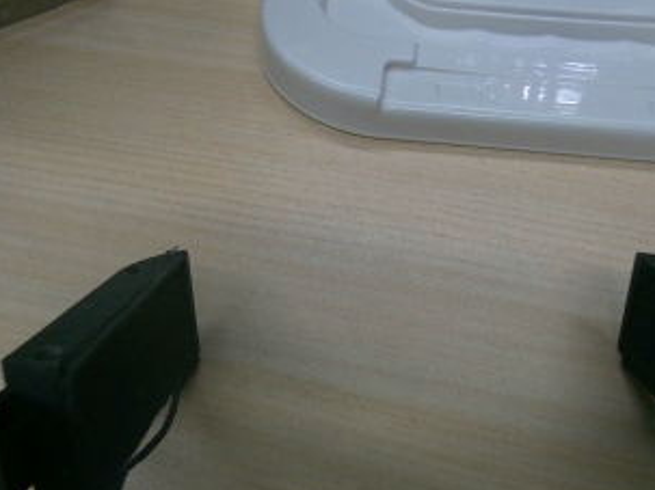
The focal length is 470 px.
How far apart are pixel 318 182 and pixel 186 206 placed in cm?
3.3

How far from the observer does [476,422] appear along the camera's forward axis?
0.090 meters

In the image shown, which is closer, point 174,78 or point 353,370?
point 353,370

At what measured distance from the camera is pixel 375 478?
3.41 inches

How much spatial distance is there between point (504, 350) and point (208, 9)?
5.32 inches

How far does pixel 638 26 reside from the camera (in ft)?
0.397

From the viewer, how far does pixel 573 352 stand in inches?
3.70

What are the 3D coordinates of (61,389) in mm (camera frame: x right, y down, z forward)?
(-27, 15, 51)

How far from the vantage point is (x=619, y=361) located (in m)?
0.092

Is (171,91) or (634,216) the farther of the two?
(171,91)

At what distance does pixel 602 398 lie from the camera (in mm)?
89

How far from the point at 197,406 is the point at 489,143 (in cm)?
9.2

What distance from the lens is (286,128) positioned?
0.127 metres

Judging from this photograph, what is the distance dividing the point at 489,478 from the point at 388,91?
0.089m

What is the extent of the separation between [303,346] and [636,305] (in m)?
0.063

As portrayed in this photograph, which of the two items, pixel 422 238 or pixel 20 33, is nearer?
pixel 422 238

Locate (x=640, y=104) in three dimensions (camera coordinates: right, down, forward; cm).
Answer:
(7.8, -3.5, 11.1)

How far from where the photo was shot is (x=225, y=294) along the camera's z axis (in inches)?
4.18

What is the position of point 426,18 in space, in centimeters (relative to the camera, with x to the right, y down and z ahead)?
(2.8, -6.5, 13.1)

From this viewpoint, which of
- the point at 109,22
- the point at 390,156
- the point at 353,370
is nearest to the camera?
the point at 353,370

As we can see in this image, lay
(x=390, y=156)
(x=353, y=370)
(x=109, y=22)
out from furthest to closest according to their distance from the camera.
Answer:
(x=109, y=22)
(x=390, y=156)
(x=353, y=370)

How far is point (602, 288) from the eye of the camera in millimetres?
100
